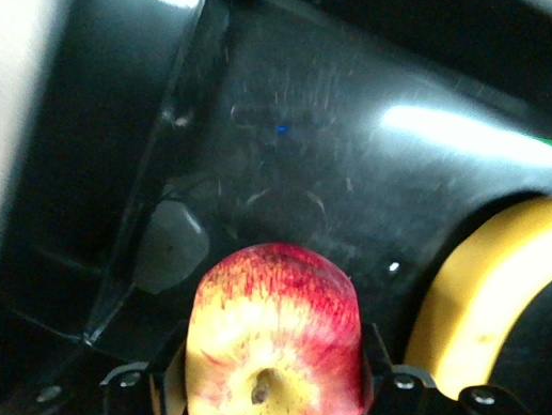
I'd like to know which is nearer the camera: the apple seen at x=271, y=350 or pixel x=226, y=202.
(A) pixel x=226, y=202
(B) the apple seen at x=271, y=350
B
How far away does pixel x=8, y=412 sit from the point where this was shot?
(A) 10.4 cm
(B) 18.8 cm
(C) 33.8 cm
A
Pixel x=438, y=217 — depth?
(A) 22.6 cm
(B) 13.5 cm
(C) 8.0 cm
A
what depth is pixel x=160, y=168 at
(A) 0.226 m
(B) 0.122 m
A
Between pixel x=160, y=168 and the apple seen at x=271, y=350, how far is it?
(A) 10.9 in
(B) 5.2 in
B
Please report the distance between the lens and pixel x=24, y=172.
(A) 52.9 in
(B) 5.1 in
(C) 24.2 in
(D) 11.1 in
B
